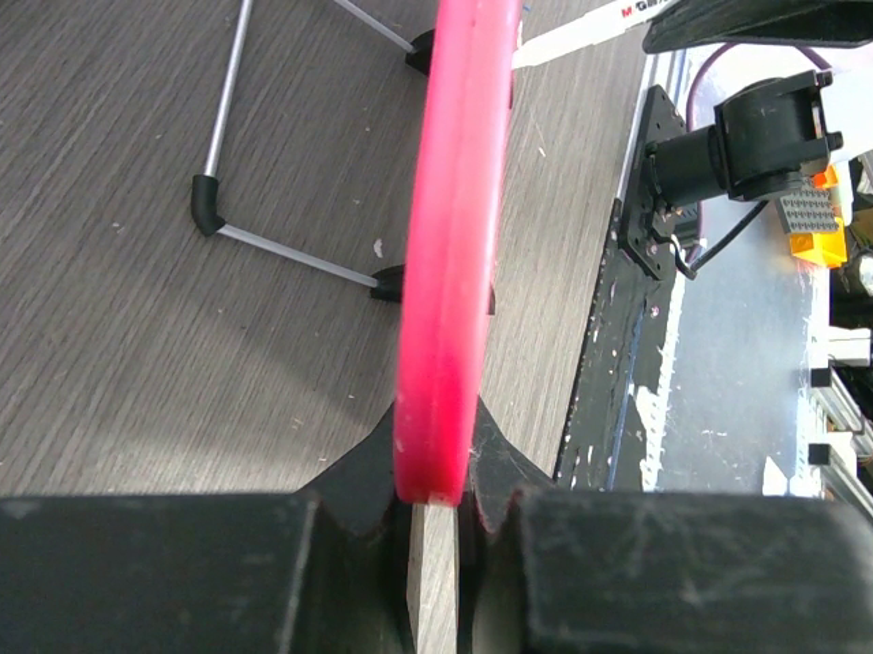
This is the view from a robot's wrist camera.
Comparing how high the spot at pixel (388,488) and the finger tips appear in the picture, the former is lower.
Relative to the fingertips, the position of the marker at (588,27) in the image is higher.
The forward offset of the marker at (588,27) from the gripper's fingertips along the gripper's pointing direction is 11.9 cm.
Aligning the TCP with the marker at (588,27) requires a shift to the right.
